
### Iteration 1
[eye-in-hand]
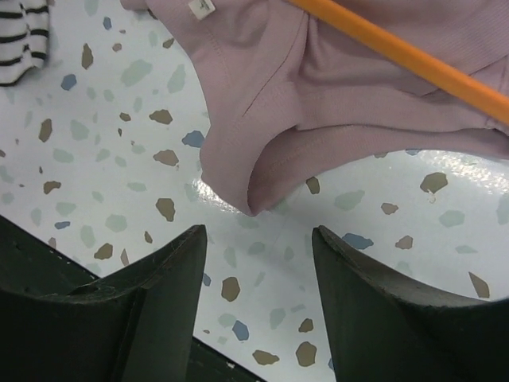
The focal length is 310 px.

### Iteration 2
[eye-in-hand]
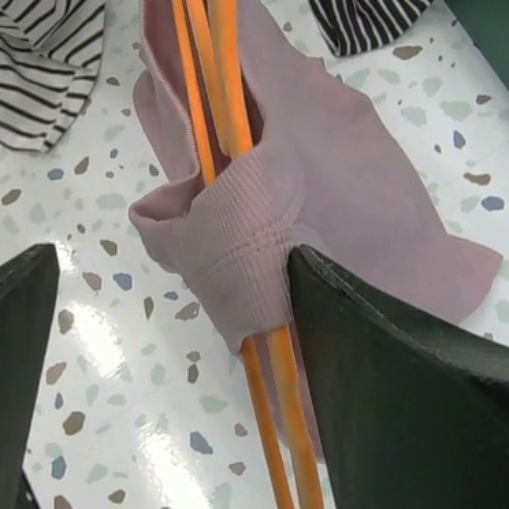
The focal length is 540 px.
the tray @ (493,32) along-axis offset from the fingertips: 27.9 cm.
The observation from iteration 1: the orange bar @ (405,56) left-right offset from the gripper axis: 8.2 cm right.
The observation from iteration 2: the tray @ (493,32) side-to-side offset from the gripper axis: 24.9 cm right.
